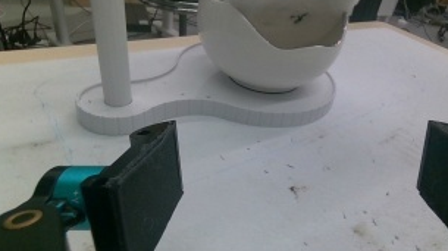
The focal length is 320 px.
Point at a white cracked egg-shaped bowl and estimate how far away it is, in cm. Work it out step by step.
Location: (271, 66)
Edge pixels: (199, 6), (328, 66)
Span in pixels = sqrt((328 - 199)**2 + (66 - 6)**2) = 142 px
Real span ~ 12.3 cm
Distance from the camera = focal length * real span / span in pixels = 320 * 12.3 / 142 = 27.7 cm
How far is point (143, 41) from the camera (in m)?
0.39
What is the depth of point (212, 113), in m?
0.28
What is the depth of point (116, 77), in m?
0.23
